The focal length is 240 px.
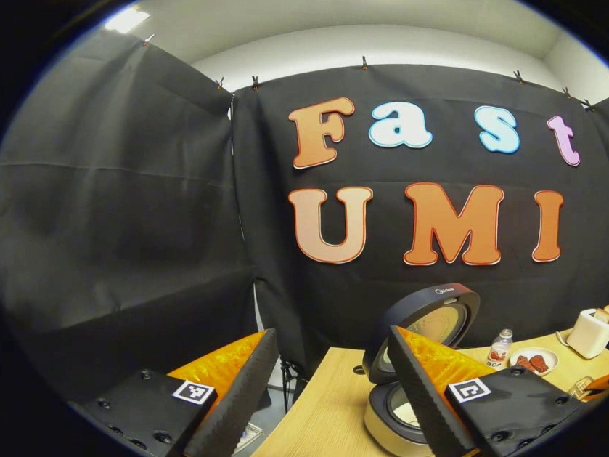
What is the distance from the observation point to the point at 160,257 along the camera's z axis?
0.567m

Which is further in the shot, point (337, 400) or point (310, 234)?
point (310, 234)

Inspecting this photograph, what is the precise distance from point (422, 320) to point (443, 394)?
28.4 centimetres

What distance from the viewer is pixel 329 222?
0.806m

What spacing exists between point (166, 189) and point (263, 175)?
40.8 centimetres

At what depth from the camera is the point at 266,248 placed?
36.19 inches

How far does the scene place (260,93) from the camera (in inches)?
35.30

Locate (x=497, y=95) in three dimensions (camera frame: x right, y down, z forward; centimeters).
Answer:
(76.1, -63.5, 53.8)

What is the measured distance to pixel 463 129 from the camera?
61.7 centimetres

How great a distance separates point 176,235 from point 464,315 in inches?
30.12

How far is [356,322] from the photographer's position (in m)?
0.807

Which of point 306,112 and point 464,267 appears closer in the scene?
point 464,267

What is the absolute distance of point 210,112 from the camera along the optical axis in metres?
0.824

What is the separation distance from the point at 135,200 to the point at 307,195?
0.578 meters

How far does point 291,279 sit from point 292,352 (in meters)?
0.433

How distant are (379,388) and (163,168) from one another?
86.7 centimetres

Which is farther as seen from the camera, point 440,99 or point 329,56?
point 329,56

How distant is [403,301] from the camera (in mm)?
286

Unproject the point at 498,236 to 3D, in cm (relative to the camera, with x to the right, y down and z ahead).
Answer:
(65.8, 2.8, 59.0)

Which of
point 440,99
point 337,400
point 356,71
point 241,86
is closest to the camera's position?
point 337,400

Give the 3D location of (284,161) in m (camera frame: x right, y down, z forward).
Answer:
(-0.083, -0.294, 0.867)

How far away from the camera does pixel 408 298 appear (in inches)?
11.26

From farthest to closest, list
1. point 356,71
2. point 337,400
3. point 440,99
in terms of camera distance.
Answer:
point 356,71
point 440,99
point 337,400
